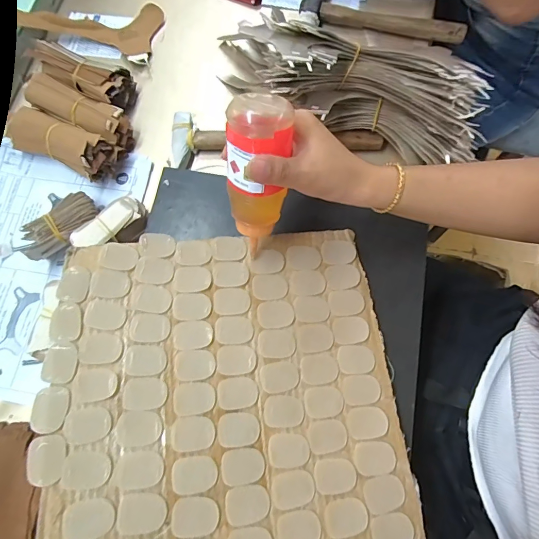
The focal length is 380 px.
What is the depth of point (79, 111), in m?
0.45
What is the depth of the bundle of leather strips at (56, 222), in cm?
42.3
